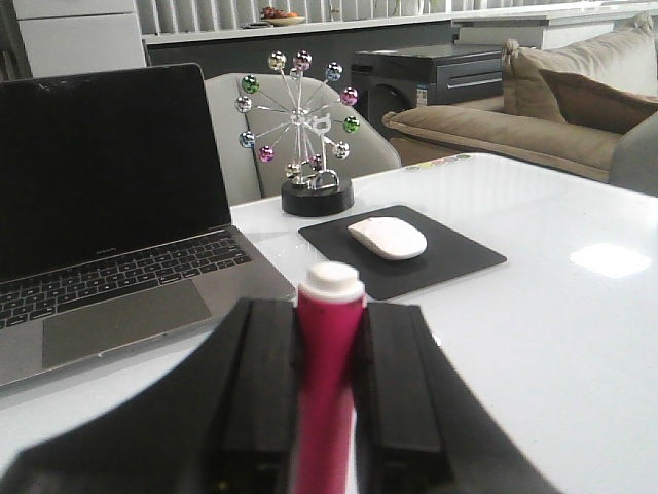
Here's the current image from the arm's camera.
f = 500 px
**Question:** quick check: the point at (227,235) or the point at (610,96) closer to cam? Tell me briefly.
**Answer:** The point at (227,235), it seems.

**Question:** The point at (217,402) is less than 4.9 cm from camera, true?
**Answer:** No.

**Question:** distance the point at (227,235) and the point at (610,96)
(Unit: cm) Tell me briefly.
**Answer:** It's about 105.9 cm.

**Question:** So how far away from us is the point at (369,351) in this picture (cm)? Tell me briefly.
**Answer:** Looks like 9.5 cm.

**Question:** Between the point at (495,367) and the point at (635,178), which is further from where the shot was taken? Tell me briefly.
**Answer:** The point at (635,178), it's more distant.

